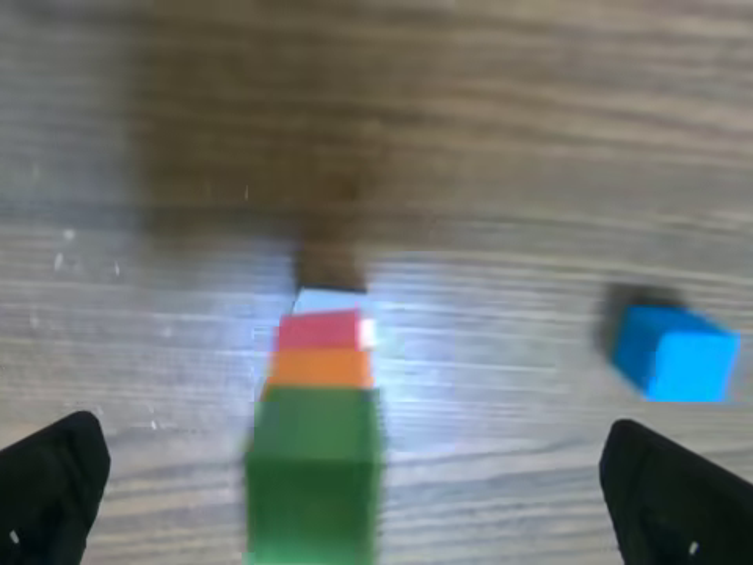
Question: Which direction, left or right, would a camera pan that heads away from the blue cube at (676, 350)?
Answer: left

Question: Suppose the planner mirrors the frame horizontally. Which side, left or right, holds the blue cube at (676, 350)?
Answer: left

